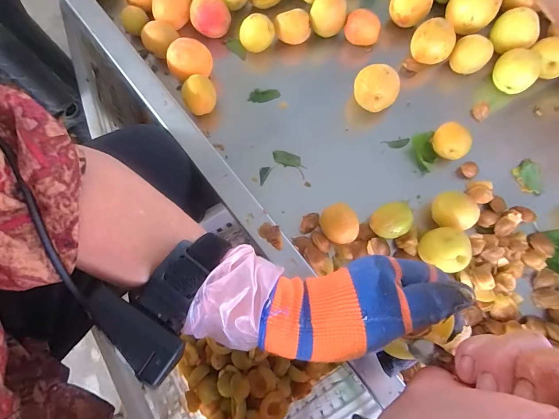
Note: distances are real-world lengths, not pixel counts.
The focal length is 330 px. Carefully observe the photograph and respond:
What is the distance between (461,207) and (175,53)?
1.122 feet

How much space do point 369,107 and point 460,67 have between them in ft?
0.413

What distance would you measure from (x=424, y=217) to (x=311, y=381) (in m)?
0.405

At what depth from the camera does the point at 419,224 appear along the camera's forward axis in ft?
1.160

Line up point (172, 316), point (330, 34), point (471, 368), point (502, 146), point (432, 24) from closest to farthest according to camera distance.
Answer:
1. point (471, 368)
2. point (172, 316)
3. point (432, 24)
4. point (330, 34)
5. point (502, 146)

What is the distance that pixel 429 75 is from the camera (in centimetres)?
41.7

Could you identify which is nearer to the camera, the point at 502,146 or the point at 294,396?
the point at 502,146

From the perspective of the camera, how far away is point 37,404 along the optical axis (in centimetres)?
26.3

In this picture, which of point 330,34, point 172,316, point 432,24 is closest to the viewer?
point 172,316

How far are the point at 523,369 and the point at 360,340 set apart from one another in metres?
0.080

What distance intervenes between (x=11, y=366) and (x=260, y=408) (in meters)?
0.369

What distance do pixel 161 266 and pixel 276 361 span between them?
431mm

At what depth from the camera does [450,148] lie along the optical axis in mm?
352

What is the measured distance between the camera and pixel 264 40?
39.5 cm

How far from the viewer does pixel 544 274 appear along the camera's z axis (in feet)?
1.095

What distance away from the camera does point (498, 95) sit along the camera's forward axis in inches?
15.98

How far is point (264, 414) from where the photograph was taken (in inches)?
20.47

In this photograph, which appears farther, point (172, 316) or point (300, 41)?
point (300, 41)

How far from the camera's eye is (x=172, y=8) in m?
0.399

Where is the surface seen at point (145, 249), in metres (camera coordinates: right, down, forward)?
(-0.089, 0.026, 0.216)

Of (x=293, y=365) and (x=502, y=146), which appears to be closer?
(x=502, y=146)

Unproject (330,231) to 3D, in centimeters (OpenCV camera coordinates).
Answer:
(5.2, 2.3, 33.1)

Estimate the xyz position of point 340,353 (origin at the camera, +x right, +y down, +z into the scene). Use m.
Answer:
(0.038, 0.089, 0.202)
